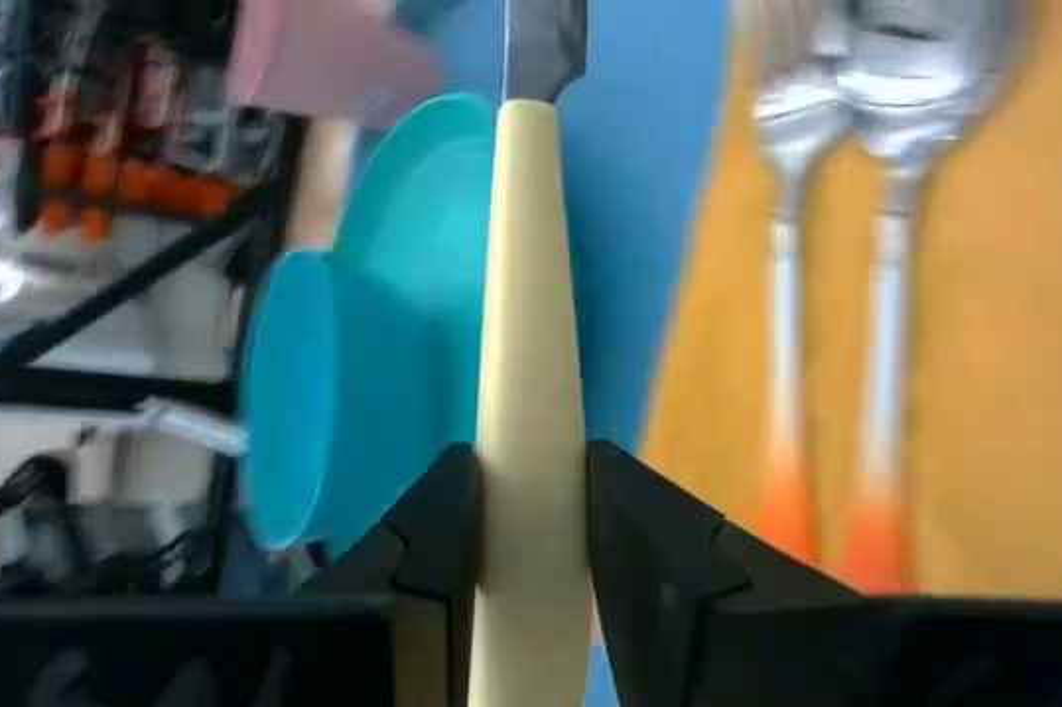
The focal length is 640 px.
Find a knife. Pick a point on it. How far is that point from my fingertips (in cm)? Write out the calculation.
Where the fingertips would meet: pixel (524, 470), depth ≈ 10.9 cm
Knife: pixel (531, 623), depth ≈ 9.1 cm
Forward = object depth − fingertip depth = 9.1 − 10.9 = -1.8 cm
Right of the fingertips ≈ -0.1 cm
Down from the fingertips ≈ 1.9 cm
Total distance = √(forward² + right² + down²) = √((-1.8)² + (-0.1)² + 1.9²) = 2.6 cm
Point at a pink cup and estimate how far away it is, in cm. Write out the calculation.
Position in the image: (326, 60)
Opposite edges: (235, 43), (440, 75)
Size in the image = √((440 − 235)² + (75 − 43)²) = 207 px
Real size ≈ 12.4 cm
Depth = focal length × real size ÷ size in the image = 640 × 12.4 ÷ 207 = 38.3 cm
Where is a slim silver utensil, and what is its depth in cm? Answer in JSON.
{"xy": [929, 46], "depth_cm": 15.9}
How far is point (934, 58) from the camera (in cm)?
15.8
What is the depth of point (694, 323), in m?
0.21
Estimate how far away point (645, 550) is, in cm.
7.2
